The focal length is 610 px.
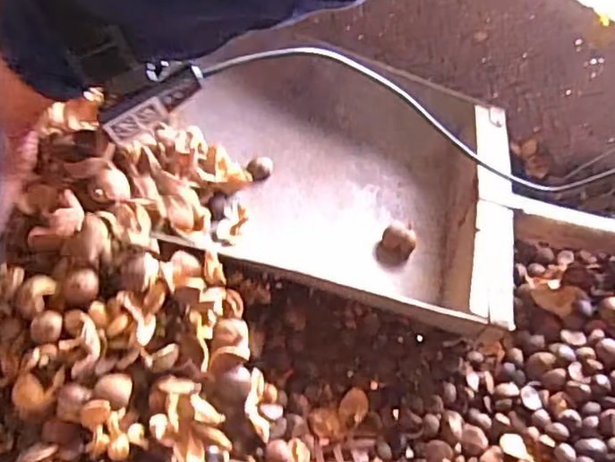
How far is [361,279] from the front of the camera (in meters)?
0.510

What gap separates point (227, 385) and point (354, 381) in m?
0.119

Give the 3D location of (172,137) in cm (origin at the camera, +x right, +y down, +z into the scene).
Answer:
(-10.1, -7.0, 45.3)

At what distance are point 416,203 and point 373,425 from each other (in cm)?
21.3

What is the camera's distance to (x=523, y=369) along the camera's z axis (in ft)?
1.611

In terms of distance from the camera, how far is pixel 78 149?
391 mm

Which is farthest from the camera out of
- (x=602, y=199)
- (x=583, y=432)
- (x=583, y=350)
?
(x=602, y=199)

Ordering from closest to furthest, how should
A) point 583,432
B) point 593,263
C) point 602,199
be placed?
1. point 583,432
2. point 593,263
3. point 602,199

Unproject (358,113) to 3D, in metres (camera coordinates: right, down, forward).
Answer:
(0.051, -0.118, 0.610)

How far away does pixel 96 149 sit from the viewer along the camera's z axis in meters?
0.395

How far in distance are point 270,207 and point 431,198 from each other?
0.154 metres

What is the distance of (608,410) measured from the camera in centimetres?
44.5

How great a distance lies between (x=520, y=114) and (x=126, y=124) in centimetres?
45.8

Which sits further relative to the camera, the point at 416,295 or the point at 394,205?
the point at 394,205

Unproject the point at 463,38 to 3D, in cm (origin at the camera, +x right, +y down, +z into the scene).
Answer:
(16.5, -20.3, 64.8)

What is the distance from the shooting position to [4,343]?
1.217 ft

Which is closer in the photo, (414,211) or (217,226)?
(217,226)

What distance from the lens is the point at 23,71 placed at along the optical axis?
326mm

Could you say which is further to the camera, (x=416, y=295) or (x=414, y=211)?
(x=414, y=211)

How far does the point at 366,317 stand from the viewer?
0.502 metres

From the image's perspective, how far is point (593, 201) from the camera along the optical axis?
2.037ft

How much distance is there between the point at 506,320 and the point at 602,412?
0.095 m

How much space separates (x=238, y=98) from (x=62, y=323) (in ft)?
0.939
